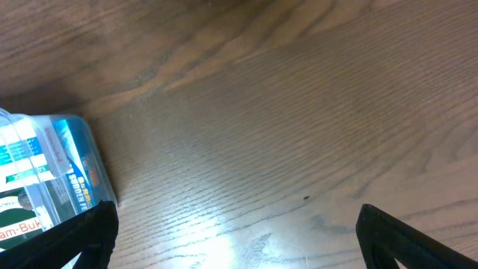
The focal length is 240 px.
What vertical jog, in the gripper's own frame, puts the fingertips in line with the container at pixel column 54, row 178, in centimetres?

down: 4

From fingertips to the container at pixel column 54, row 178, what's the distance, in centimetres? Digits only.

18

